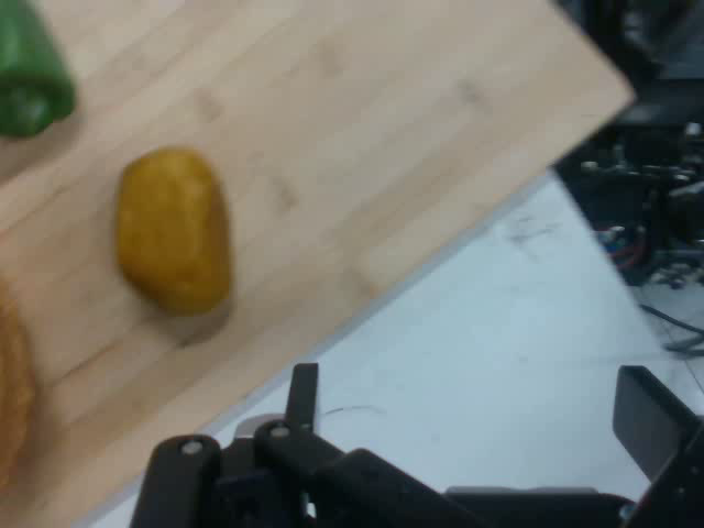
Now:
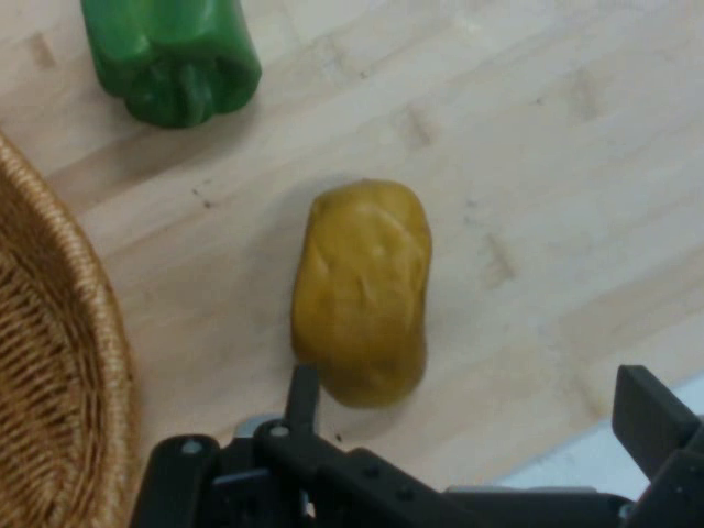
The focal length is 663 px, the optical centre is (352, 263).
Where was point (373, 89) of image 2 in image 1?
[170, 81]
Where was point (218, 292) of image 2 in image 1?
[77, 254]
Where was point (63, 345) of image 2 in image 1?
out of view
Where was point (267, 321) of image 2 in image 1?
[118, 270]
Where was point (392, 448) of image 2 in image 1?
[223, 344]
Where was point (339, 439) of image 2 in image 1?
[184, 346]
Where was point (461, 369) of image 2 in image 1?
[266, 278]
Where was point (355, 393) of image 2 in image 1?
[173, 303]
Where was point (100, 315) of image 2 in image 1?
out of view
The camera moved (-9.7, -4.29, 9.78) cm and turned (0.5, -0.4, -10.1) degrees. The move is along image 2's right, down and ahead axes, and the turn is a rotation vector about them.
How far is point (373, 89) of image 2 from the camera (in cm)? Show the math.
Same point in image 1: (170, 81)
Lens distortion: small
Corrected for the turn = (170, 81) rotated by (-0.5, 0.4, 10.1) degrees = (209, 59)
Shift in x = 209 - 373 = -164 px
Pixels from centre = 209 - 352 = -143 px
Depth = (focal length * move right - pixels from centre * move ahead) / shift = (663 * (-9.7) - (-143) * 9.78) / (-164) = (-6431.1 - (-1398.54)) / (-164) = -5032.56 / (-164) = 30.7 cm
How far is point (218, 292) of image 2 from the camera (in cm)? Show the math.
Same point in image 1: (77, 254)
Lens distortion: small
Corrected for the turn = (77, 254) rotated by (-0.5, 0.4, 10.1) degrees = (88, 212)
Shift in x = 88 - 218 = -130 px
Pixels from centre = 88 - 352 = -264 px
Depth = (focal length * move right - pixels from centre * move ahead) / shift = (663 * (-9.7) - (-264) * 9.78) / (-130) = (-6431.1 - (-2581.92)) / (-130) = -3849.18 / (-130) = 29.6 cm
